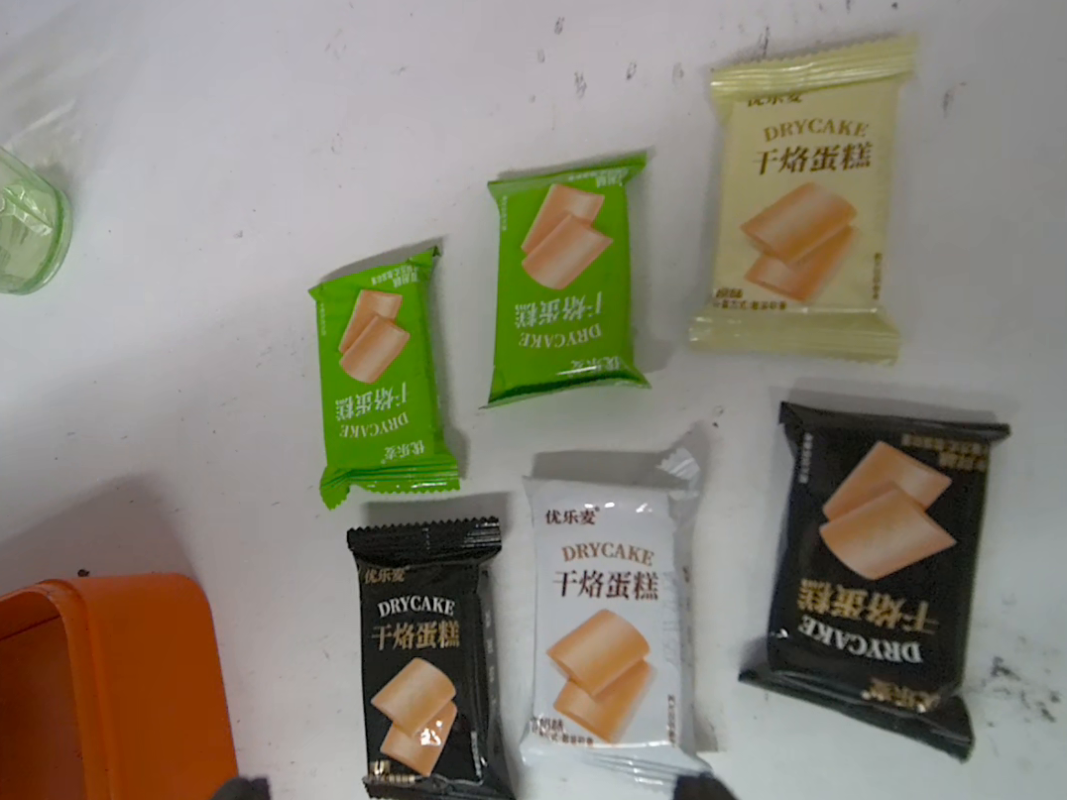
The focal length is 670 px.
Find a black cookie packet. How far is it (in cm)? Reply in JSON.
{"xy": [869, 624], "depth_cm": 17.2}
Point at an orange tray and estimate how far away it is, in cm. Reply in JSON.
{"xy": [88, 661], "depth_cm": 21.0}
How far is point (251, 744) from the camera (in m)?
0.248
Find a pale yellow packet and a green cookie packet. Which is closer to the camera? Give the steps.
Pale yellow packet: pixel (809, 111), depth ≈ 19.5 cm
Green cookie packet: pixel (386, 450), depth ≈ 22.9 cm
Depths: 19.5 < 22.9
Answer: pale yellow packet
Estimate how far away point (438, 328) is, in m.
0.245
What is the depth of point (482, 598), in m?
0.213
